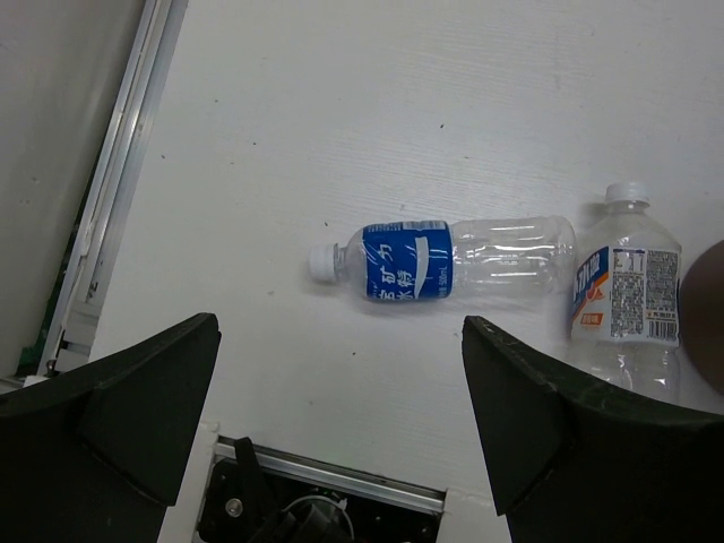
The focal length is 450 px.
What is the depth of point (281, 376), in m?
0.399
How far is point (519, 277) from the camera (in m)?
0.393
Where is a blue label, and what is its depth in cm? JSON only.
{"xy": [408, 253], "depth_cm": 33.7}
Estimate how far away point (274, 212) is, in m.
0.415
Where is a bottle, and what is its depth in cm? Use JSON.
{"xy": [625, 327], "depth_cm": 32.2}
